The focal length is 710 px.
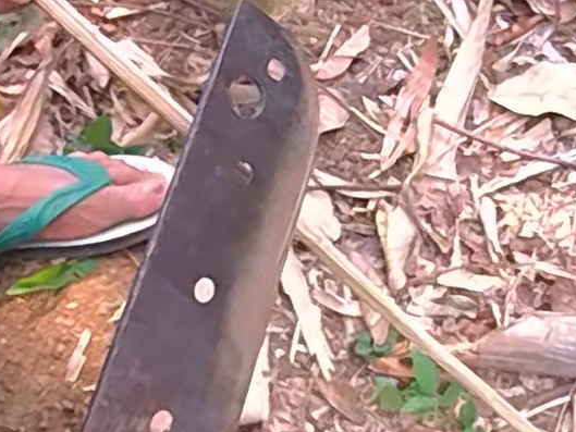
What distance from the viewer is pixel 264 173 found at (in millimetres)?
329

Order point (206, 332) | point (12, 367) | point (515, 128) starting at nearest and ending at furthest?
1. point (206, 332)
2. point (12, 367)
3. point (515, 128)

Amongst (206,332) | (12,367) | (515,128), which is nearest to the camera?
(206,332)

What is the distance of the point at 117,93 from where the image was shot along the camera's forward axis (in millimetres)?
648

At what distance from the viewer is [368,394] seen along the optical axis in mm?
489

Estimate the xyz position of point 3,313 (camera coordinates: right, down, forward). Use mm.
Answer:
(-197, 66, 538)

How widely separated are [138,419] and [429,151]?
1.149ft

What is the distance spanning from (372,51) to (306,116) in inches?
12.61

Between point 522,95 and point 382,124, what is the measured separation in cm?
12.1

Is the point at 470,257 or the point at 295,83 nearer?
the point at 295,83

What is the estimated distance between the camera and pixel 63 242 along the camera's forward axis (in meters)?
0.545

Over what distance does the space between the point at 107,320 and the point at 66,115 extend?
8.61 inches

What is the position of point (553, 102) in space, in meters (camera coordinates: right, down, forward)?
(0.223, -0.095, 0.571)

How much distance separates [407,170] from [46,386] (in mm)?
300

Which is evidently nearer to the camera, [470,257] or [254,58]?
[254,58]

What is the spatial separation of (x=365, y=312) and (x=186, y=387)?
231mm

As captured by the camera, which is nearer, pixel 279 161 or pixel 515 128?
pixel 279 161

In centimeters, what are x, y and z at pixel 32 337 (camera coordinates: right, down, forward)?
(-17.3, 8.1, 52.4)

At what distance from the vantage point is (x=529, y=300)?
0.499 meters

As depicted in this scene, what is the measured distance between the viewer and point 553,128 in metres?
0.570

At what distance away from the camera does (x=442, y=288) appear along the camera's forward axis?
516 mm

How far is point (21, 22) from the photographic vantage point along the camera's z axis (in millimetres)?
733

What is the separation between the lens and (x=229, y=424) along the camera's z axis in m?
0.318
